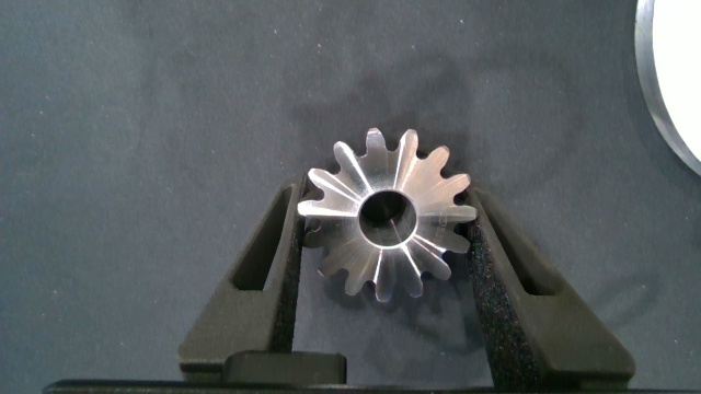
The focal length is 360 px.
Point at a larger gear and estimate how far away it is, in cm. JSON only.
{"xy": [388, 213], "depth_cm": 11.5}
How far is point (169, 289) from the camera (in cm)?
14.6
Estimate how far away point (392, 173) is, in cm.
10.5
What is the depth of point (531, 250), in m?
0.09
